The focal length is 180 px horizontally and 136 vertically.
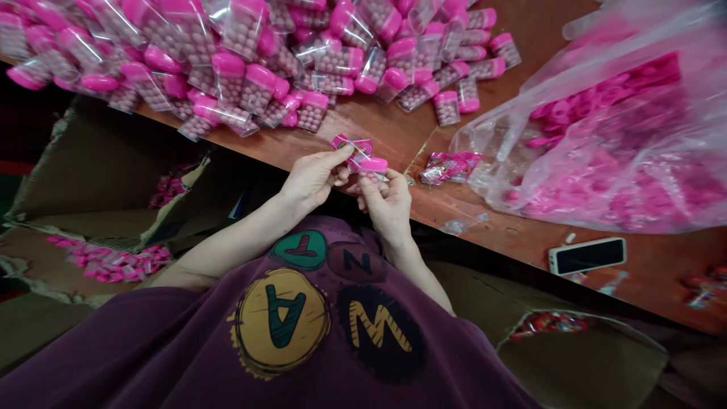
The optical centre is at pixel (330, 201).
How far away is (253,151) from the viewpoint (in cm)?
31.5

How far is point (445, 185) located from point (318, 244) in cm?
28.9

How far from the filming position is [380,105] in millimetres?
320

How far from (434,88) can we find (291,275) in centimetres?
44.1

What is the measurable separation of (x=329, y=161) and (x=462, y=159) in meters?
0.235

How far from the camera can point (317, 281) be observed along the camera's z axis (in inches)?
7.93

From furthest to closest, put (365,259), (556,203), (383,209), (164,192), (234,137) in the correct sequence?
(164,192), (556,203), (234,137), (365,259), (383,209)

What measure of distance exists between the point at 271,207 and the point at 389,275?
8.06 inches

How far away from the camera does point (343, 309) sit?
17.2 cm

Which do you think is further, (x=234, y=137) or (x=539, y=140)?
(x=539, y=140)

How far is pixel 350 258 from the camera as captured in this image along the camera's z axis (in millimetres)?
268

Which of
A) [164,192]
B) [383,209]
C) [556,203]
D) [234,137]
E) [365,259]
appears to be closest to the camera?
[383,209]

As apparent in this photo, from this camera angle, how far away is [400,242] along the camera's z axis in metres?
0.251

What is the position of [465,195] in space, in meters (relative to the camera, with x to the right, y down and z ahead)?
(0.269, -0.015, 0.357)

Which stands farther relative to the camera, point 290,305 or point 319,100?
point 319,100

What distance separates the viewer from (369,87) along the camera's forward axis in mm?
289

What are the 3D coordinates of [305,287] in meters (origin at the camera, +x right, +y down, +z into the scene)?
(-0.026, 0.119, 0.187)

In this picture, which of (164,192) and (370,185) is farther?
(164,192)

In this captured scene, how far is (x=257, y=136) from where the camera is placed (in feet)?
1.014

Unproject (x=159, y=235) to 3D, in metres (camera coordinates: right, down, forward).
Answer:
(-0.394, 0.105, 0.414)

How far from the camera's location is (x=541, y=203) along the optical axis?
34.3 centimetres

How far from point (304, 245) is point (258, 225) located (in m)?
0.070

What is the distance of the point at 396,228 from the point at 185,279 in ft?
0.906
